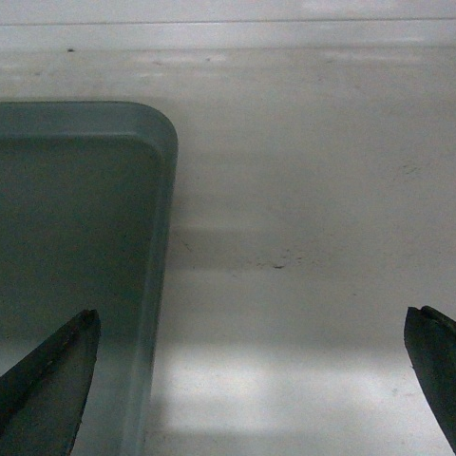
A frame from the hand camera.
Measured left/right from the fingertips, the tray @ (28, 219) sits 9.6 centimetres to the left.
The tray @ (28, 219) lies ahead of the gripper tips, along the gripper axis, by 7.7 centimetres.
